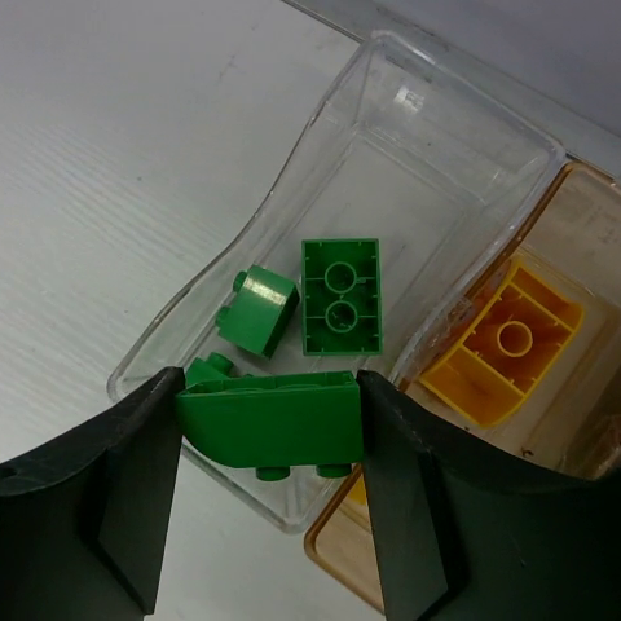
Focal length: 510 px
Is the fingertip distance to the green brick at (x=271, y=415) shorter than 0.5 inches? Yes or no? no
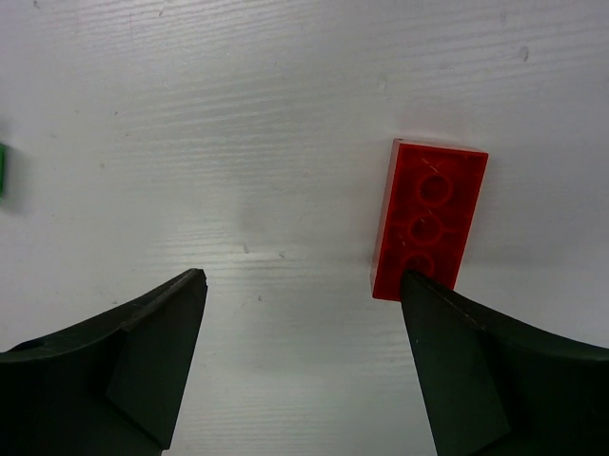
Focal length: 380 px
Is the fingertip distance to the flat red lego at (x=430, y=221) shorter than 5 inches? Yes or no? yes
